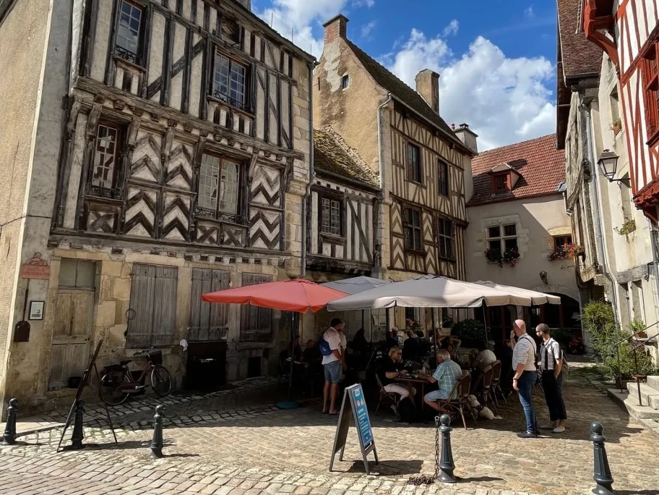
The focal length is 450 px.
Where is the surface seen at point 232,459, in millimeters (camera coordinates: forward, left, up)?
(4310, 939, -2047)

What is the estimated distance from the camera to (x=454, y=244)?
16327mm

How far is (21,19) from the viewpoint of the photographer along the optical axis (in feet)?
26.7

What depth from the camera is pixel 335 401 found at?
676 centimetres

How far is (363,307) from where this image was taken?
624cm

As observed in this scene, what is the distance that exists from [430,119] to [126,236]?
38.0ft

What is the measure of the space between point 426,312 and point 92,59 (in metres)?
11.4

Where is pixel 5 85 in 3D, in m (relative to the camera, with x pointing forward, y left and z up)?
(8.25, 6.00, 3.01)

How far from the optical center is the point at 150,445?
471 centimetres

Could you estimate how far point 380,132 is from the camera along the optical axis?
13.4m

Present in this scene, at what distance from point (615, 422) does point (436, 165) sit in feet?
37.3

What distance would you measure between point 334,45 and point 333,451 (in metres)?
14.6

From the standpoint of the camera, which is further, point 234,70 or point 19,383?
point 234,70

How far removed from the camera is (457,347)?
8485 mm

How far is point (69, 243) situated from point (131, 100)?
8.40ft

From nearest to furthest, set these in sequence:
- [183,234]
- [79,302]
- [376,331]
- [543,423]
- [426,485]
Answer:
1. [426,485]
2. [543,423]
3. [79,302]
4. [183,234]
5. [376,331]

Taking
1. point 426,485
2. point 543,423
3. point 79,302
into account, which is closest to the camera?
point 426,485

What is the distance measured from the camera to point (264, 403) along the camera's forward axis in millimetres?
7118

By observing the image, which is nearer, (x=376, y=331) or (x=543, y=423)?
(x=543, y=423)

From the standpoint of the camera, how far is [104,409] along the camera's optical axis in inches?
247

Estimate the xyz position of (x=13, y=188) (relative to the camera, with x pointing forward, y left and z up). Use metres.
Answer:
(7.06, 5.01, 0.94)

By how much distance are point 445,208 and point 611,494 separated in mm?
13418

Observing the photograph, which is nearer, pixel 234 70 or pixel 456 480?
pixel 456 480
